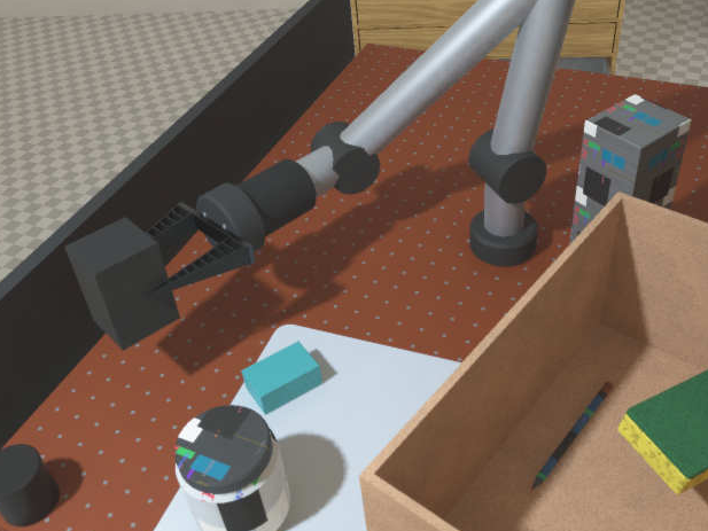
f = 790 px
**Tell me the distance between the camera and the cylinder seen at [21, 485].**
Approx. 686 mm.

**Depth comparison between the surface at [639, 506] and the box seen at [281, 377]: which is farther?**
The box seen at [281, 377].

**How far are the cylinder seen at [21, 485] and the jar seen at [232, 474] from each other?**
Approx. 206 mm.

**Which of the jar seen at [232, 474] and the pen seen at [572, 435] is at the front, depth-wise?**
The jar.

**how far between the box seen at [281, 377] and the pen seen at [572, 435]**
Approx. 283 mm.

